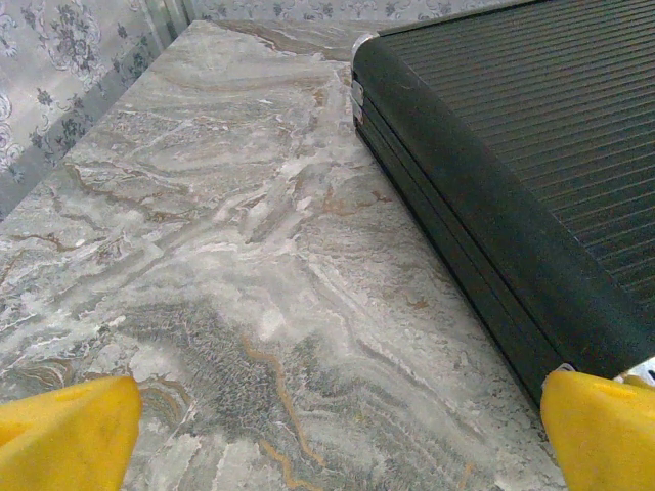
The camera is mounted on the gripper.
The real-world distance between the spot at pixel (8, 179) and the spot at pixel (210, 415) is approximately 9.8 inches.
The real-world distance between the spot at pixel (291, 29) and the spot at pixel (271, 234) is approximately 10.1 inches.
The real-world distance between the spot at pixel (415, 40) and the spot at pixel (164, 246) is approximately 6.5 inches.
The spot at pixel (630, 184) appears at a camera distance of 4.9 inches.
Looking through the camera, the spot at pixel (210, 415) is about 6.1 inches away.
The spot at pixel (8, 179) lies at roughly 11.1 inches from the camera.
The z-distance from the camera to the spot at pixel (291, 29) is 14.8 inches.
